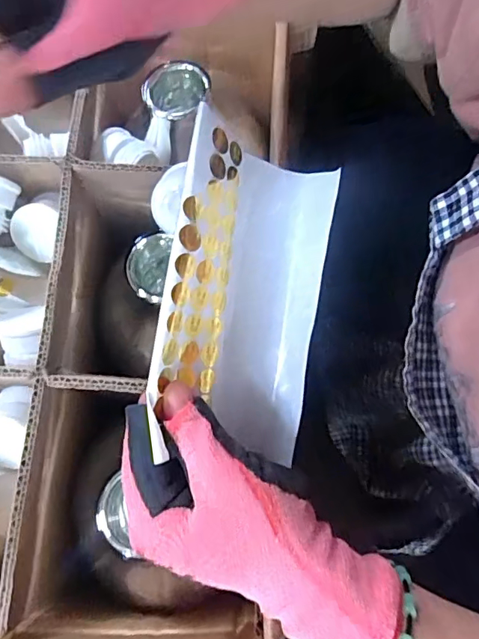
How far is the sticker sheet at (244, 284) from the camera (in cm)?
24.6
